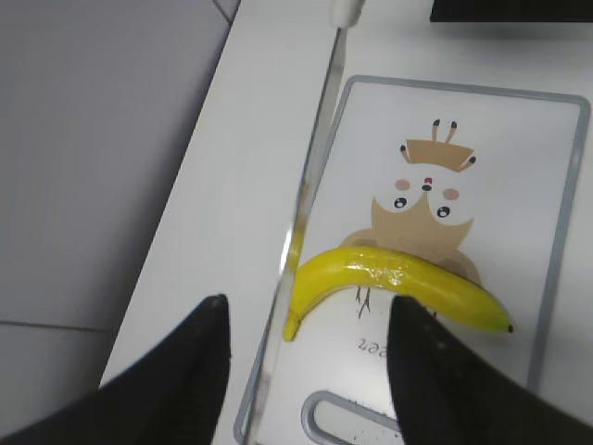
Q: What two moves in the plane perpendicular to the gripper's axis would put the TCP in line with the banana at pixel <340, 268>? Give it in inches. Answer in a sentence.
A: To center the banana at pixel <340, 268> on the tool axis, the gripper moves 1.2 in to the right and 4.1 in down.
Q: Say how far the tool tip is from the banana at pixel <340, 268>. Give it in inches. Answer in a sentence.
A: The separation between the fingertips and the banana at pixel <340, 268> measures 10.0 in.
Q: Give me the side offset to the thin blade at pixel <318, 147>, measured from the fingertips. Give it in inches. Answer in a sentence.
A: For the fingers to line up with the thin blade at pixel <318, 147>, the hand should shift 0.6 in to the right.
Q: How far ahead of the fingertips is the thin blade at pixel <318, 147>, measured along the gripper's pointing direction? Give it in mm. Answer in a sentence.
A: The gripper's remaining advance to be level with the thin blade at pixel <318, 147> is 336 mm.
